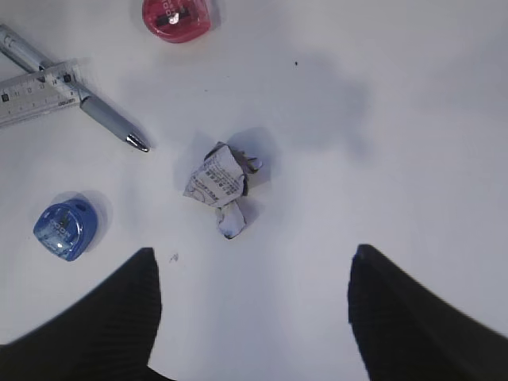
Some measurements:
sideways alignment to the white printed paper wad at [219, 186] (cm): left by 1.9
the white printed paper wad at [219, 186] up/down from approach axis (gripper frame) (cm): down by 4.0
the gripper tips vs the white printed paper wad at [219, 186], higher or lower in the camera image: lower
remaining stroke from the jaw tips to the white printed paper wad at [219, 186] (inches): 5.2
